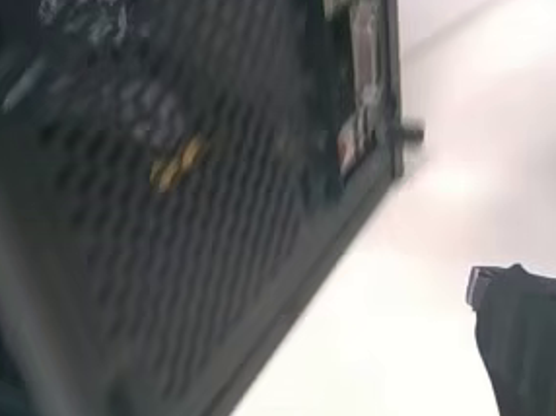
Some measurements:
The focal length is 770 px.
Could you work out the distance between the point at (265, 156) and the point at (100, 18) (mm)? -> 84
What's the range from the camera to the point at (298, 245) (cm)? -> 25.9
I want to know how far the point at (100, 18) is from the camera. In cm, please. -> 15.5
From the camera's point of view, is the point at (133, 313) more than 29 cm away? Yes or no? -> no
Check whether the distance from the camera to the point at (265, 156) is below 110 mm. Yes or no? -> no
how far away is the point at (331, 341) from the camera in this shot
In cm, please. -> 25.2
